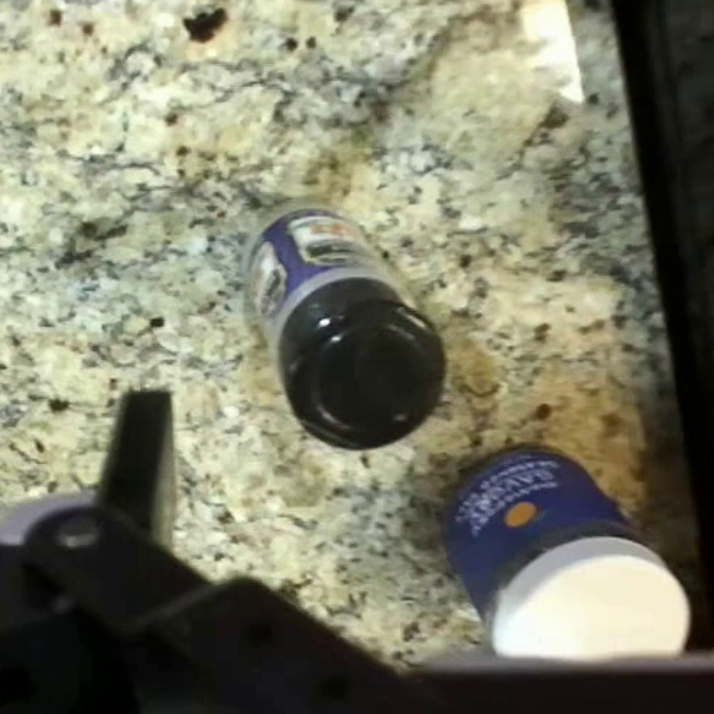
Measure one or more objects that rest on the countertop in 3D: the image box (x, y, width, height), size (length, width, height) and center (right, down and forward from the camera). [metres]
1. spice bottle with black cap: [246, 205, 199, 245], [0.046, 0.042, 0.112], [-0.010, -0.018, 0.332] m

